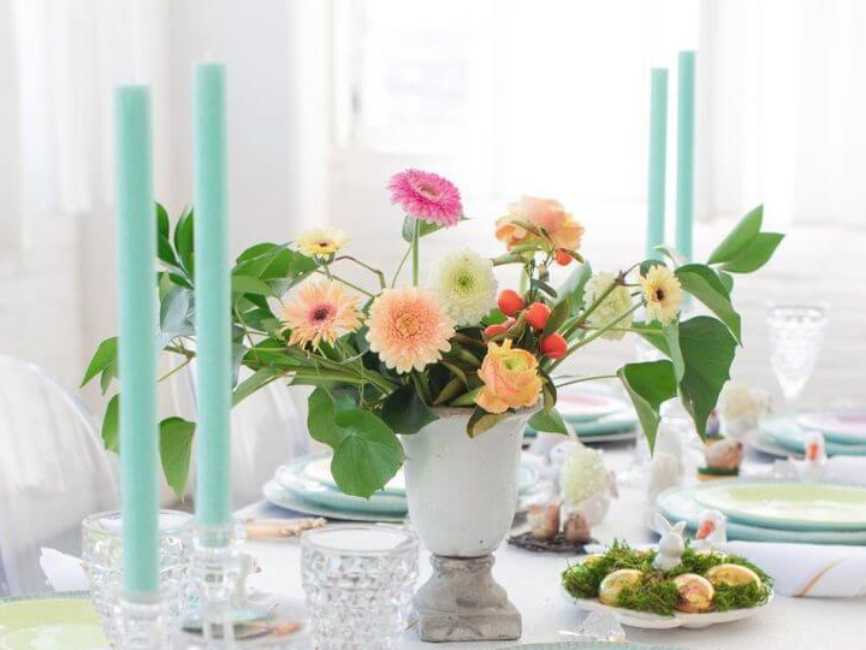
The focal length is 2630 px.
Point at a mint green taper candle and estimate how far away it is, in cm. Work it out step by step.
Pixel: (136, 337)
Opposite edges: (132, 86), (140, 596)
Size in pixels = sqrt((140 - 132)**2 + (596 - 86)**2) = 510 px
Actual size ~ 28.7 cm
Depth = focal length * actual size / size in pixels = 2630 * 28.7 / 510 = 148.0 cm
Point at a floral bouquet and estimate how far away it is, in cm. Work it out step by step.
Pixel: (448, 328)
Opposite edges: (93, 358), (733, 308)
Size in pixels = sqrt((733 - 93)**2 + (358 - 308)**2) = 642 px
Actual size ~ 49.3 cm
Depth = focal length * actual size / size in pixels = 2630 * 49.3 / 642 = 202.0 cm
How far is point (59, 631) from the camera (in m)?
2.02
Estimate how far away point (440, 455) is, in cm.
205.5
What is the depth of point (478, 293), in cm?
198.4
